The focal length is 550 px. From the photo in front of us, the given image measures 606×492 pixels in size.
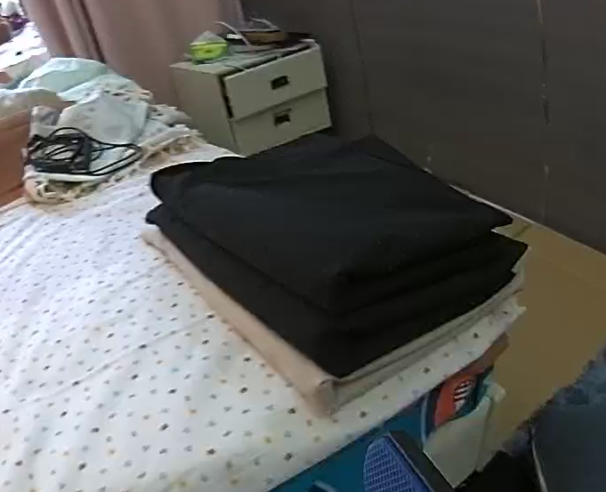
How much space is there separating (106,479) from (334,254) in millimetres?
236

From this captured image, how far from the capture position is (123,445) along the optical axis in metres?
0.395

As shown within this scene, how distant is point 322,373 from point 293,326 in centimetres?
4.4

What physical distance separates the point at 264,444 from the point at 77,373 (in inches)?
7.67

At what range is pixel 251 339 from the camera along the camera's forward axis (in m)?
0.476

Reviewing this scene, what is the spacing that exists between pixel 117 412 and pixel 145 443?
4.7cm

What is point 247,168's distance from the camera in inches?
23.66

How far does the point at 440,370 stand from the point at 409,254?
122 mm

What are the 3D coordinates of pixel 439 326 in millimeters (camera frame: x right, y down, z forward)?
(120, 66, 470)

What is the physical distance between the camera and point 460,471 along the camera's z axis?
2.079 ft

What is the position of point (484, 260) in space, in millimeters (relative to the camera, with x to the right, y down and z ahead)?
(167, 10, 491)

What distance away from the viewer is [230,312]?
0.500m

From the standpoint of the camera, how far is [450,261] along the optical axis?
462 millimetres

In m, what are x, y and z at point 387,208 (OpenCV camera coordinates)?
(0.074, -0.032, 0.483)

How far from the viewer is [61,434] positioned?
0.406 metres

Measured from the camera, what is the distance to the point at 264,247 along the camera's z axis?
1.493 feet

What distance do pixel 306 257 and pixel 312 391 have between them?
101mm

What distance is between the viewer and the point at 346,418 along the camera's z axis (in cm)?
43.6
